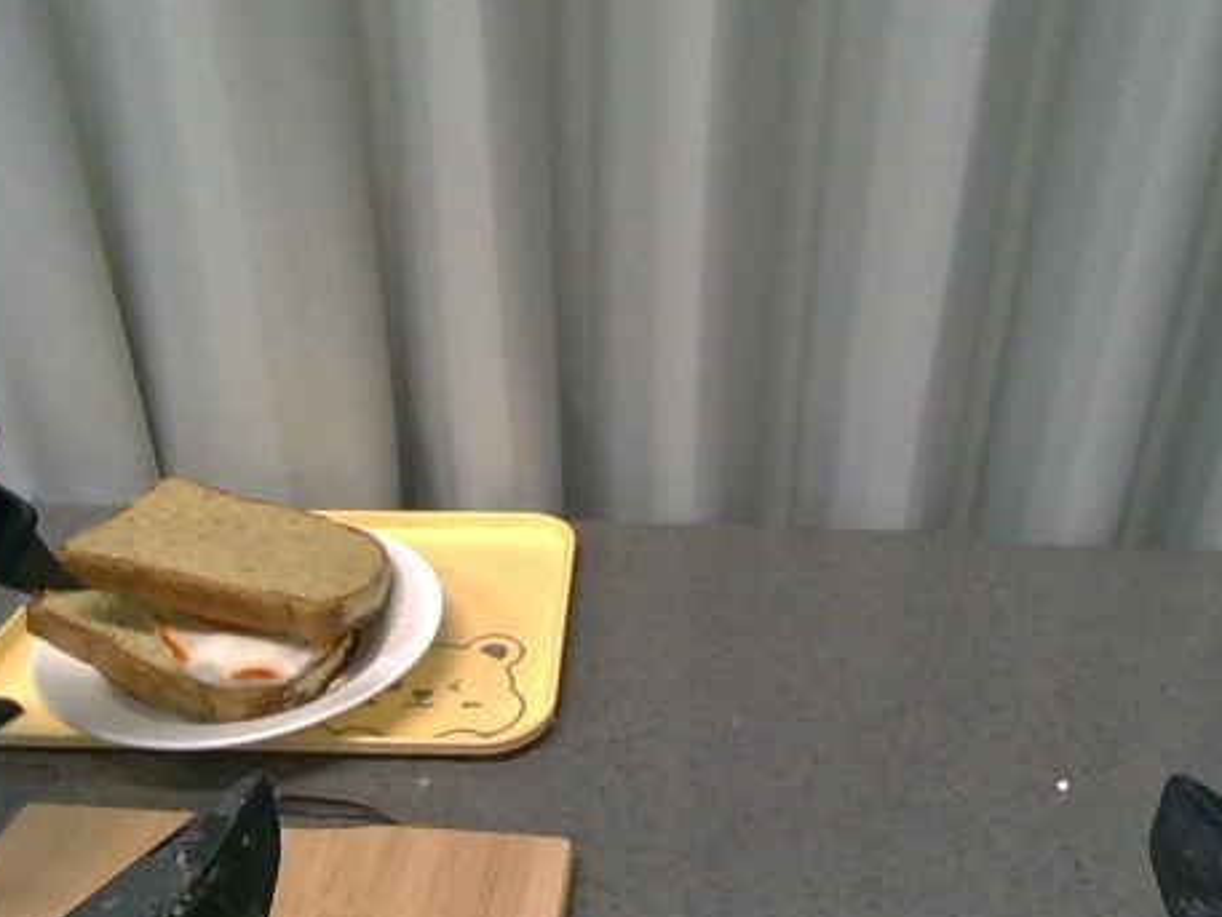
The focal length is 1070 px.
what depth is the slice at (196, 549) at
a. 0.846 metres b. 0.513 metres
b
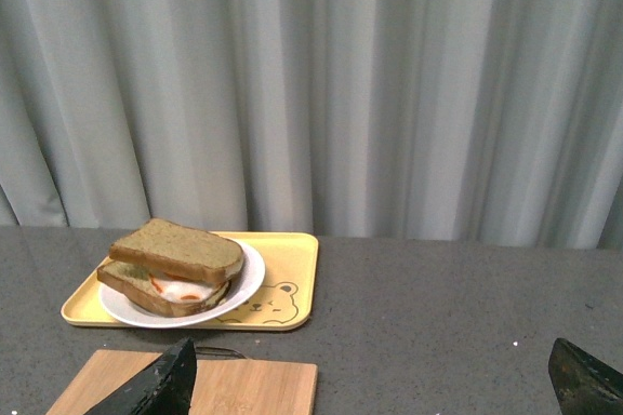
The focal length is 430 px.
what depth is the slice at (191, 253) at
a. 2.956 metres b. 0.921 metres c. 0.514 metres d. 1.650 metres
c
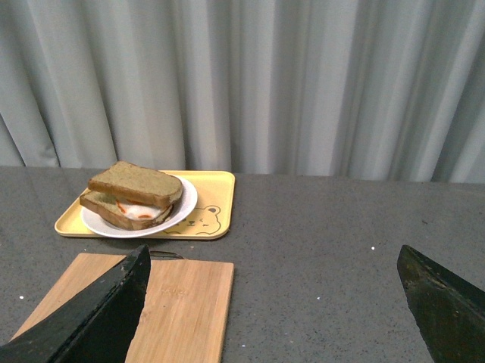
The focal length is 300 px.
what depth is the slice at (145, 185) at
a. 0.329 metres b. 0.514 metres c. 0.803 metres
b
